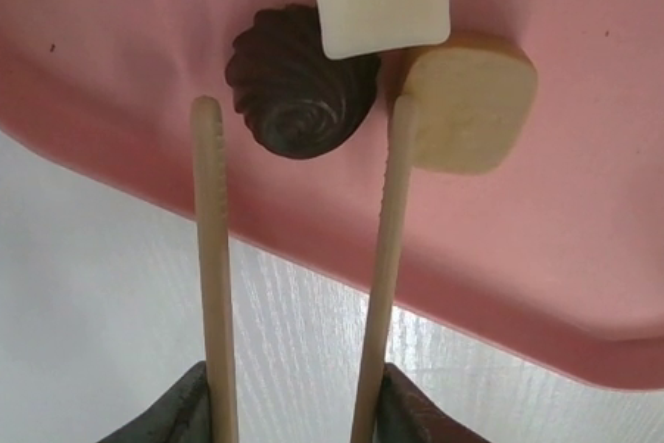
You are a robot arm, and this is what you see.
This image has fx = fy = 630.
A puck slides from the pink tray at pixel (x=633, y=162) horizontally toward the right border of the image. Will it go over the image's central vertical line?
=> no
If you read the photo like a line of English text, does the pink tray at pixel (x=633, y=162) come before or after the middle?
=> after
